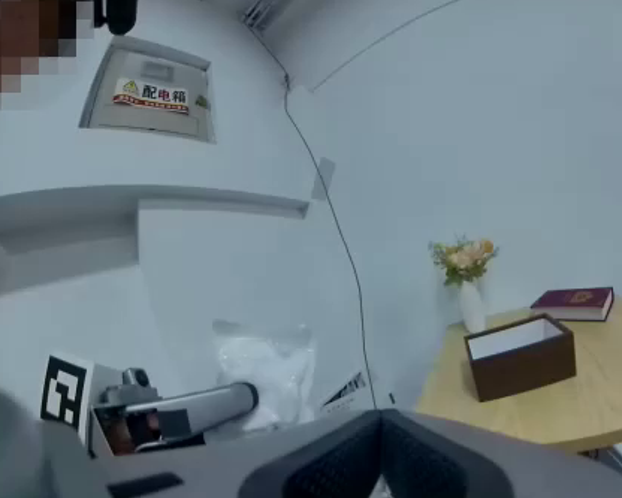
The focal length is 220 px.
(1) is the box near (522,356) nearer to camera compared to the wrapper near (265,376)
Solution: no
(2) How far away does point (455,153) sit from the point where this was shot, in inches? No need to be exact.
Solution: Roughly 28 inches from the viewpoint.
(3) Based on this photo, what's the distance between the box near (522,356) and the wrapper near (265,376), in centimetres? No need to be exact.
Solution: I'd say 40 centimetres.
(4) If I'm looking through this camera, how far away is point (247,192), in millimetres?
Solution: 862 millimetres, roughly.
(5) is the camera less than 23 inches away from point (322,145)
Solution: no
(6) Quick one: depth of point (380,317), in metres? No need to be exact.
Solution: It's roughly 0.93 metres from the lens.
